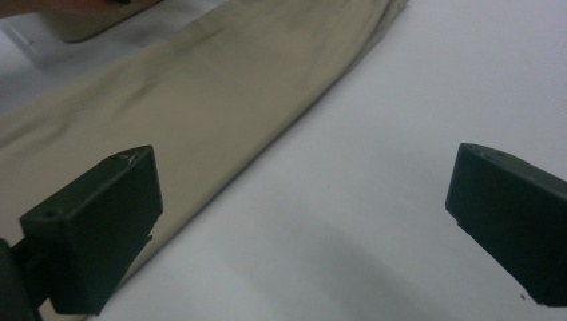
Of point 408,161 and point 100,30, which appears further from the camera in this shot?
point 100,30

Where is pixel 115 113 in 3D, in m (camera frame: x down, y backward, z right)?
(-0.038, -0.234, -0.135)

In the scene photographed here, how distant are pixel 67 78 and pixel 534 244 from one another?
35.3cm

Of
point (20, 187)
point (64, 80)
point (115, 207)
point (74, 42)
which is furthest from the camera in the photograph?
point (74, 42)

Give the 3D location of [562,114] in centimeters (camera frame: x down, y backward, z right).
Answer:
(-2.8, -17.7, 17.1)

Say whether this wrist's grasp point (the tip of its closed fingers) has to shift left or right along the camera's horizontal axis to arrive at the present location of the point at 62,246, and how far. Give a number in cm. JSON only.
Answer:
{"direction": "left", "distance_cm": 5.1}

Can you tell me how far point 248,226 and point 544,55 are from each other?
244mm

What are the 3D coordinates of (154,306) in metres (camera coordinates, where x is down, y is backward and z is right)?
(0.071, -0.141, -0.063)

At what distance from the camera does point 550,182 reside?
6.3 cm

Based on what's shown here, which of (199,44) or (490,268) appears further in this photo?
(199,44)

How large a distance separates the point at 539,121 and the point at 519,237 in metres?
0.15

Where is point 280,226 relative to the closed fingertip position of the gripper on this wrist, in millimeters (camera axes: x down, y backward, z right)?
(29, -45, -10)

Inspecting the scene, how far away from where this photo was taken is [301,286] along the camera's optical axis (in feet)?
0.45

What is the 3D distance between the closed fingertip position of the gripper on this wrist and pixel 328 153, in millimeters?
74

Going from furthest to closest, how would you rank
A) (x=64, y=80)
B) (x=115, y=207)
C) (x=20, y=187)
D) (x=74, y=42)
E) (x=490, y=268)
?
(x=74, y=42) → (x=64, y=80) → (x=20, y=187) → (x=490, y=268) → (x=115, y=207)

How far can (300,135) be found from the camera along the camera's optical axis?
195 mm

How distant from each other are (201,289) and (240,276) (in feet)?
0.07

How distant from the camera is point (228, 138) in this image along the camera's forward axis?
200 millimetres

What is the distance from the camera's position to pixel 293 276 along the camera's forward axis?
0.14 m

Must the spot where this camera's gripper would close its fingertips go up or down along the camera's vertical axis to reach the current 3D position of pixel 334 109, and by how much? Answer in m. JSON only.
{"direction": "up", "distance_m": 0.043}

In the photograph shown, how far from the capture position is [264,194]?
171 mm

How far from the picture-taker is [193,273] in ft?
0.49

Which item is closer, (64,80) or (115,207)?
(115,207)

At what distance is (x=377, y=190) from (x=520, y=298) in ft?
0.25

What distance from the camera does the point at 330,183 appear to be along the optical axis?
0.555 feet

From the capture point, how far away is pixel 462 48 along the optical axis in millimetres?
228

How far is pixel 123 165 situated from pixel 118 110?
18.9 centimetres
